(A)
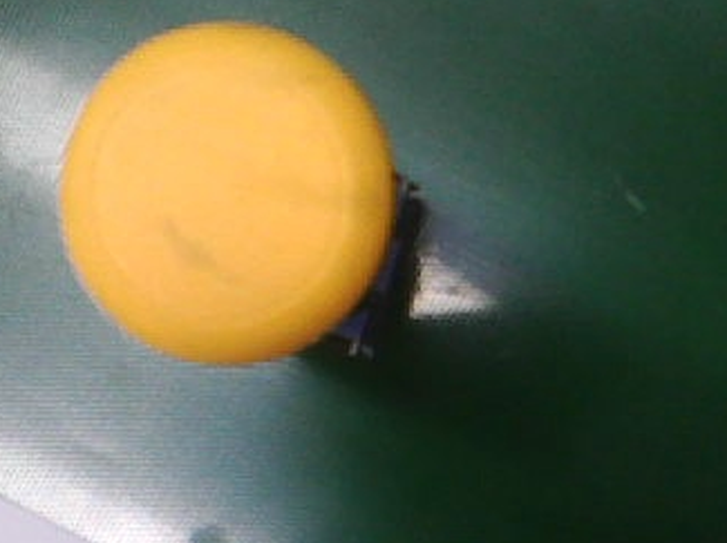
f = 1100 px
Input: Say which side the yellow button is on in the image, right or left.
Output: Left.
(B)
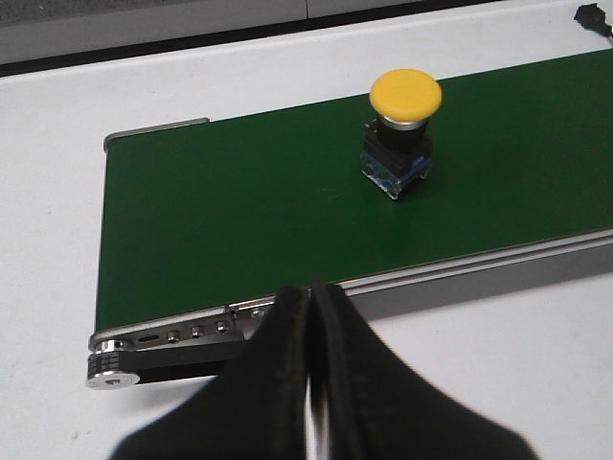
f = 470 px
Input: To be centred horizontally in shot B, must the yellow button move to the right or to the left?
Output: Left.
